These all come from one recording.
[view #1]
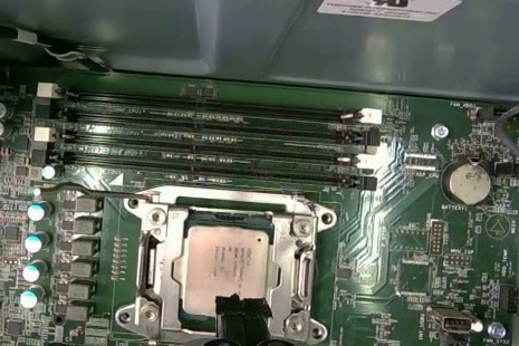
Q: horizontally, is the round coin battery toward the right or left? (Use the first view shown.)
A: right
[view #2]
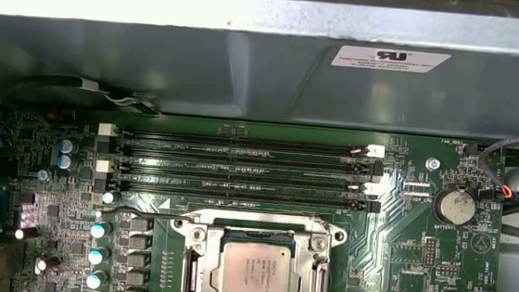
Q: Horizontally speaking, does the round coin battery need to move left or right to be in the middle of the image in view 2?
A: left
